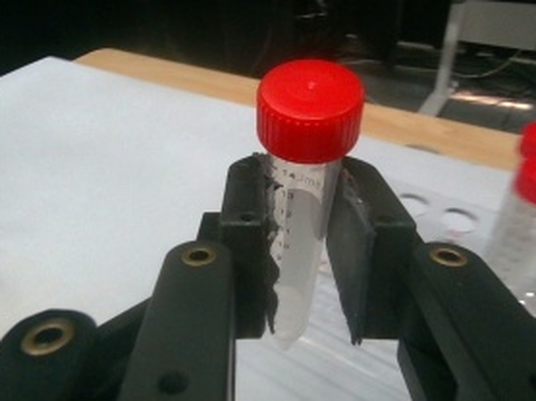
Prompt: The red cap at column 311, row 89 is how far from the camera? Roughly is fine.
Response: In this image, the depth of the red cap at column 311, row 89 is roughly 0.07 metres.

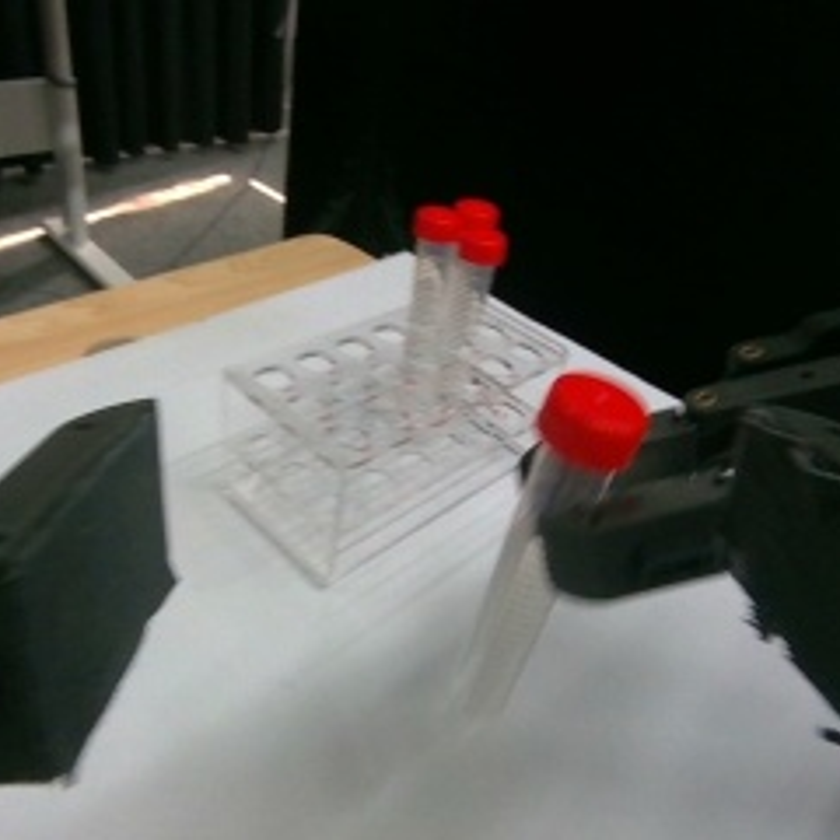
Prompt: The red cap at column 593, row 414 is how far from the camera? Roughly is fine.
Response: In this image, the depth of the red cap at column 593, row 414 is roughly 0.15 metres.

